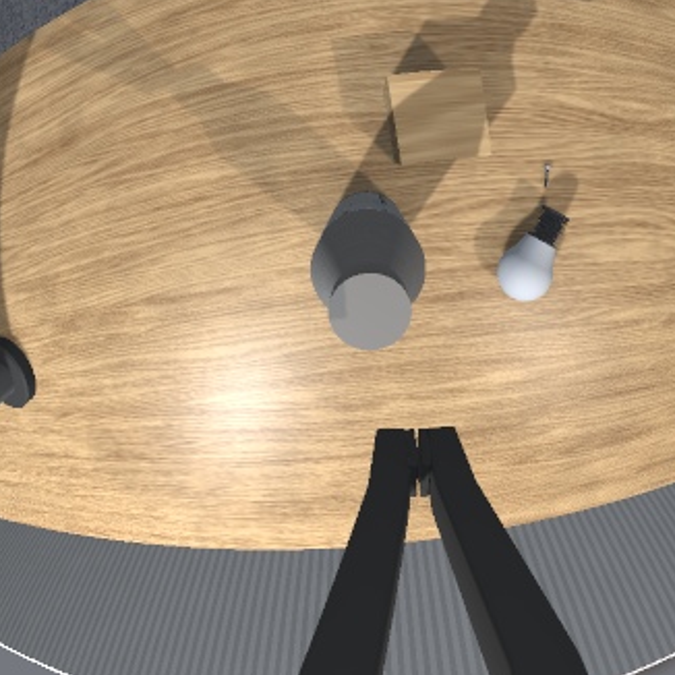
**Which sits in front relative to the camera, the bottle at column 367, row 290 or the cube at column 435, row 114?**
The bottle is in front.

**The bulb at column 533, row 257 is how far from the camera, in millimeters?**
The depth is 268 mm.

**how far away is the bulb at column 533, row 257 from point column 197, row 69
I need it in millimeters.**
My estimate is 295 mm.

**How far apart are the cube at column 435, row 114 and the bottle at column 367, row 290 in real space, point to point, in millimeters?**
148 mm

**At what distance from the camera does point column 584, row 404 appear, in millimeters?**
It's roughly 366 mm from the lens.

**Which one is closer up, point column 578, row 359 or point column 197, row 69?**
Point column 197, row 69, I think.

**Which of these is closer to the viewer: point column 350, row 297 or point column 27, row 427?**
It looks like point column 350, row 297 is nearer.

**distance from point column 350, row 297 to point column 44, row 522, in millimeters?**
It comes to 738 mm.

